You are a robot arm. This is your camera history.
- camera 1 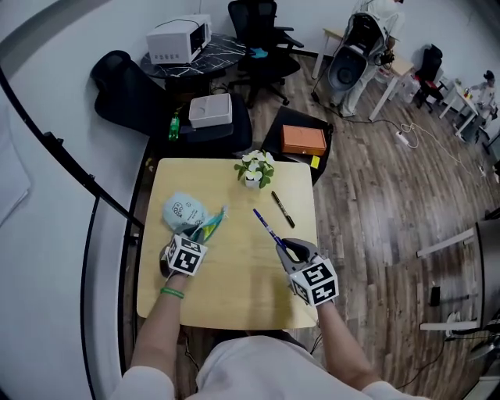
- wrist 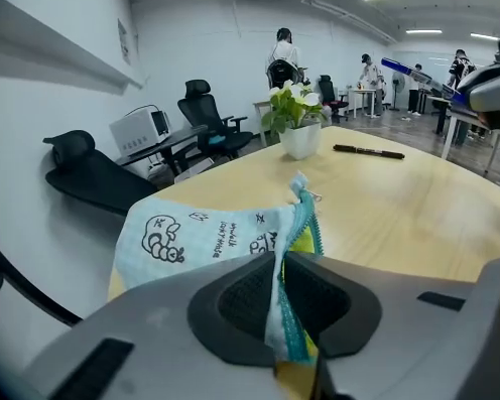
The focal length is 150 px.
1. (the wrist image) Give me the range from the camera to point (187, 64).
182.8 cm.
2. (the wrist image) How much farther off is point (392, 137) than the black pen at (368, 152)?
155.3 cm.
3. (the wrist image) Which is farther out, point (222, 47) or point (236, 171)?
Point (222, 47).
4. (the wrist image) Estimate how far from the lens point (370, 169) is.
20.7 cm.
